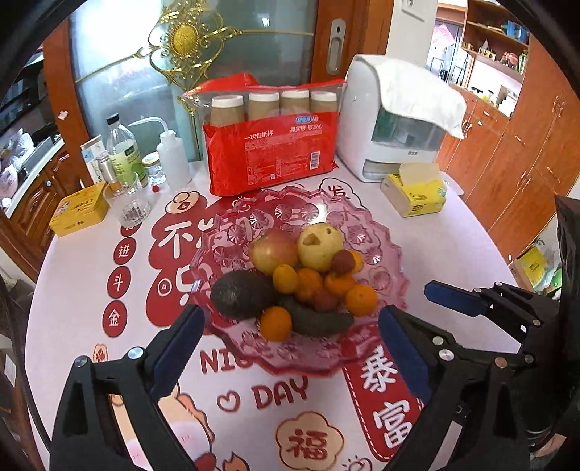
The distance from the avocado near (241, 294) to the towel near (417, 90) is 47 cm.
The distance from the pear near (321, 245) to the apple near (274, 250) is 6 cm.
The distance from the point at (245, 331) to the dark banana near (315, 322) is 8 cm.
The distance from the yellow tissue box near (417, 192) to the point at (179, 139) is 51 cm.
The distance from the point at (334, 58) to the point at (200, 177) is 44 cm.
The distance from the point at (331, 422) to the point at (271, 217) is 31 cm.
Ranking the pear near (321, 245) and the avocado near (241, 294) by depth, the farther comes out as the pear.
